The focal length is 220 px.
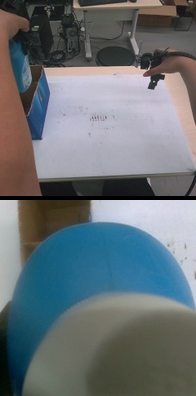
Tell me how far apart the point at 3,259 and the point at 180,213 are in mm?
375

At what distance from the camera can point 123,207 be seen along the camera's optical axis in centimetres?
45.1

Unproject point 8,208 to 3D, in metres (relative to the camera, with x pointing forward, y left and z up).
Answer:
(0.459, 0.194, 0.195)

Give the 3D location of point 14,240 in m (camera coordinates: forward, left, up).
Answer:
(0.464, 0.182, 0.127)

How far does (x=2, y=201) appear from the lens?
458 millimetres

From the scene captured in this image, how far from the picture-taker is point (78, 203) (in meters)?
0.431

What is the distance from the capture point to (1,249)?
467 mm

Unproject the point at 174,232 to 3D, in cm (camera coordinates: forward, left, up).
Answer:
(45.2, -14.8, 12.9)

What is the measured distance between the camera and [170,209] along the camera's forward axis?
450 mm

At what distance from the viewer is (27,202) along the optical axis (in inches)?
12.62

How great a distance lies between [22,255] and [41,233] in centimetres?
12.7

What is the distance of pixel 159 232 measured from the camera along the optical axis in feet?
1.485

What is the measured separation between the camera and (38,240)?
1.255ft

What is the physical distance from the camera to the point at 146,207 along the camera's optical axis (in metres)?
0.450
